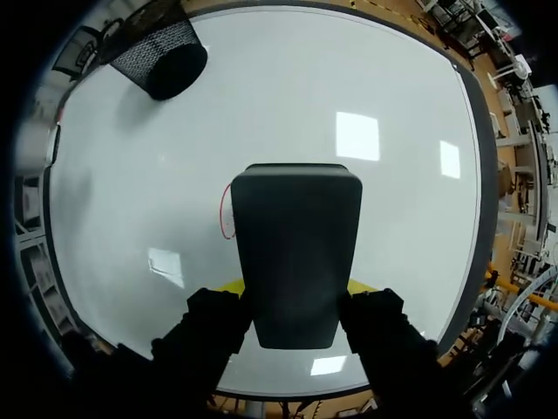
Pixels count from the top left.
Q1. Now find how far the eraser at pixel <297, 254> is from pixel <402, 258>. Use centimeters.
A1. About 15.5 centimeters, straight-line.

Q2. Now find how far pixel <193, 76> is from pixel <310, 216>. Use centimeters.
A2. About 18.7 centimeters, straight-line.

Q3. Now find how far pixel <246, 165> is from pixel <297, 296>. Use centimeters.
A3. About 11.3 centimeters, straight-line.

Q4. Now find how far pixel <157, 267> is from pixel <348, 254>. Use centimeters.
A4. About 19.2 centimeters, straight-line.

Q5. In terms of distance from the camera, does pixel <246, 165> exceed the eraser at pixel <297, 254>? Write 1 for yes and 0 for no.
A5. 1

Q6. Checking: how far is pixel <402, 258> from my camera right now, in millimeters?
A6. The camera is 169 millimeters from pixel <402, 258>.

